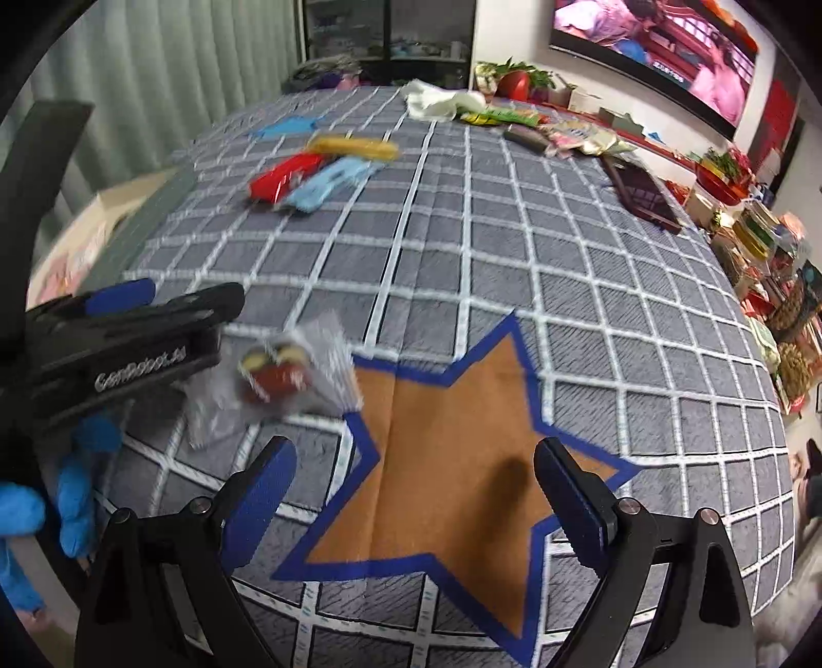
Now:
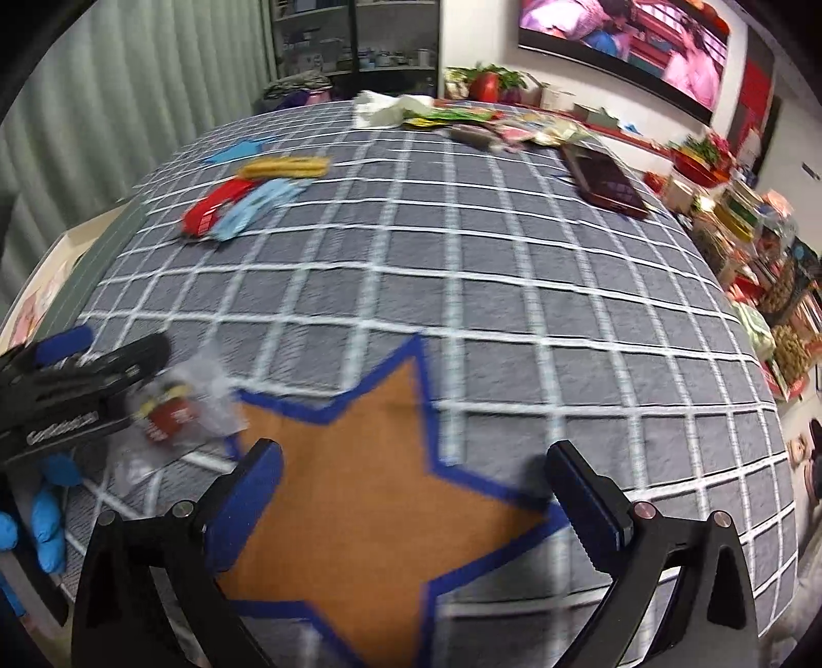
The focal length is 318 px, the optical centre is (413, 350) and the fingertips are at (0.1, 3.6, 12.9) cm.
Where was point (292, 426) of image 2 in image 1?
[407, 388]
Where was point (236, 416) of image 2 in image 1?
[351, 379]
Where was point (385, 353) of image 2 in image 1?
[487, 328]
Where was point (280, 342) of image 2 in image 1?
[385, 311]
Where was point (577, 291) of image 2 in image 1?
[628, 292]
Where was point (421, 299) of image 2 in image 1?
[508, 285]
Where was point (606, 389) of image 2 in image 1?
[654, 373]
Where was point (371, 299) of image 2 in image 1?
[468, 280]
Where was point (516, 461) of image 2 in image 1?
[594, 423]
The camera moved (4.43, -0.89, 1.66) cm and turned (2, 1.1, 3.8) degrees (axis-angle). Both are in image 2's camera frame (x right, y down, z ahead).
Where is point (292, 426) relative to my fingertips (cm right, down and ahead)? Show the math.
In image 1: (407, 388)
Lens distortion: too large to triangulate
Depth ~ 11.6 cm
Right of the camera ~ -4.8 cm
Down from the camera ~ 3.0 cm
Offset = (right, down, depth) - fingertips = (-4.8, 3.0, 11.6) - (0.1, 3.6, 12.9) = (-4.9, -0.6, -1.3) cm
Is that point where the fingertips would close? maybe
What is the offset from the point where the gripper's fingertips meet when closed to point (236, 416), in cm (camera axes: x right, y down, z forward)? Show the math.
In image 1: (351, 379)
Lens distortion: too large to triangulate
Depth ~ 11.1 cm
Right of the camera ~ -7.1 cm
Down from the camera ~ 2.7 cm
Offset = (right, down, depth) - fingertips = (-7.1, 2.7, 11.1) - (0.1, 3.6, 12.9) = (-7.2, -0.9, -1.8) cm
Is that point where the fingertips would close? no
